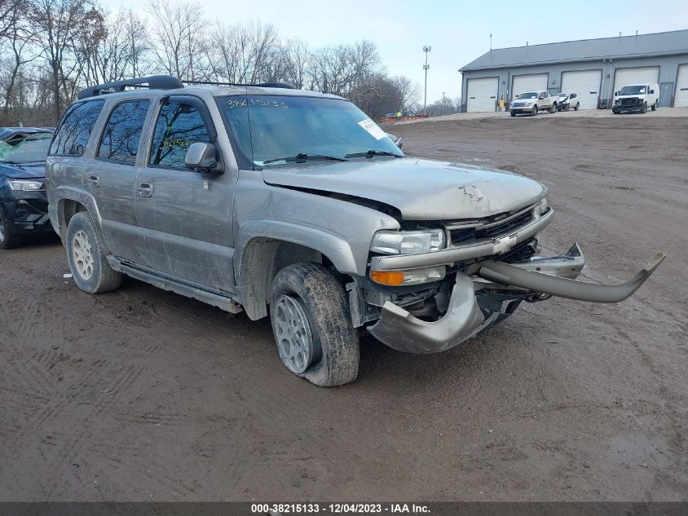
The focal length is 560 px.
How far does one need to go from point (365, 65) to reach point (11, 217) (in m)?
59.7

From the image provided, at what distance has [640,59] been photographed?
4448 centimetres

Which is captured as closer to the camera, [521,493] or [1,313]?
[521,493]

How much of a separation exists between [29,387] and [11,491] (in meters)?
1.30

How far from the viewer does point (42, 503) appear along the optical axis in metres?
2.83

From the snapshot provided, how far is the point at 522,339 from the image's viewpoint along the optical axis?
4.59 meters

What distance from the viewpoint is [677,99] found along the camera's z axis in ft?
143

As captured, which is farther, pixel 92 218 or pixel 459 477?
pixel 92 218

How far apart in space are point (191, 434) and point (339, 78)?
60.4 meters

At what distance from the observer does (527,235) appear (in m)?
3.83

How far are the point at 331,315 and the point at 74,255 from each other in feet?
13.2

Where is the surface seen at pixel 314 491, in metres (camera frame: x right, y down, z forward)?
(-0.15, 1.21, 2.88)

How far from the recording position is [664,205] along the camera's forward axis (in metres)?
9.62

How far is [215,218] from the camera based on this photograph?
420 cm

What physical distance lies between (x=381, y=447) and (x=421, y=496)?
46cm

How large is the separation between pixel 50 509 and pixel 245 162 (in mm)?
2465

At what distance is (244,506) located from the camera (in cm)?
277

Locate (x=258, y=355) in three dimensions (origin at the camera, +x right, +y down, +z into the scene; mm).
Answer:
(-693, 782, 4485)

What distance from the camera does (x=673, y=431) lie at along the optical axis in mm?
3251

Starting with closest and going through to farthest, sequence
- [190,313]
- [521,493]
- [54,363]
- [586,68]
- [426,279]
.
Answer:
1. [521,493]
2. [426,279]
3. [54,363]
4. [190,313]
5. [586,68]

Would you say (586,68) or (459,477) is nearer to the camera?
(459,477)

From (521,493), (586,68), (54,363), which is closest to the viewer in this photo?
(521,493)

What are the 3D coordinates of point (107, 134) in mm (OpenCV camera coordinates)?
(-2365, -1229, 5556)
